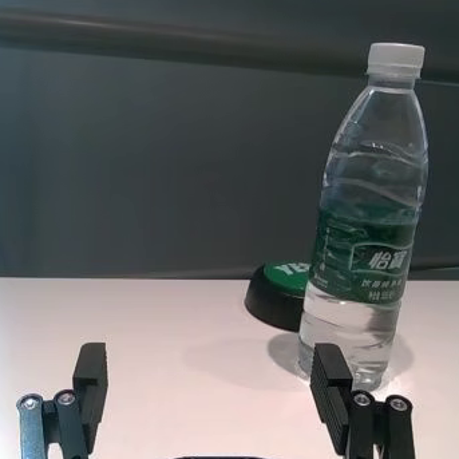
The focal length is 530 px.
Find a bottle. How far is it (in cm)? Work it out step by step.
Position in the image: (376, 173)
Opposite edges: (320, 206), (416, 221)
Span in the image = sqrt((416 - 320)^2 + (221 - 206)^2) = 97 px
Physical span ≈ 5.9 cm
Distance = focal length * physical span / span in the image = 530 * 5.9 / 97 = 32.2 cm
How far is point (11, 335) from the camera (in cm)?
38.6
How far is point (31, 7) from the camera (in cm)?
84.2
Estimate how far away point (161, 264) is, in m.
1.061
